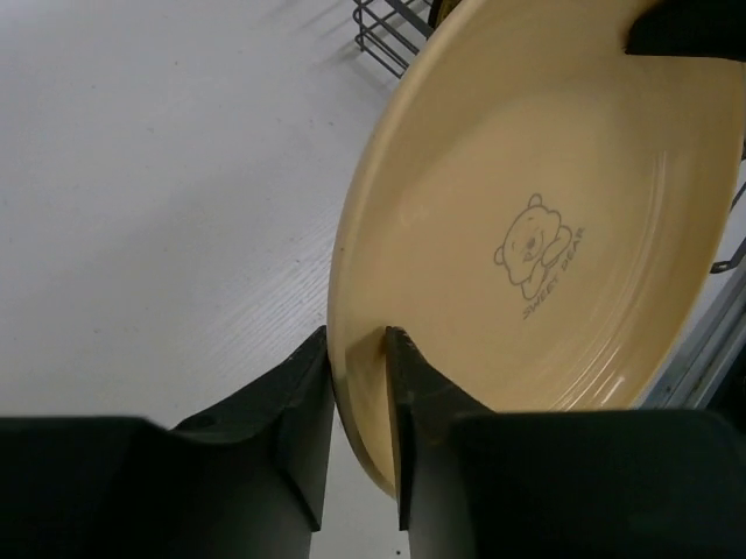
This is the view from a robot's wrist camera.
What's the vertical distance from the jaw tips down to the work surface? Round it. 23 cm
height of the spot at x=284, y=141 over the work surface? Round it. 0 cm
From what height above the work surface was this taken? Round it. 37 cm
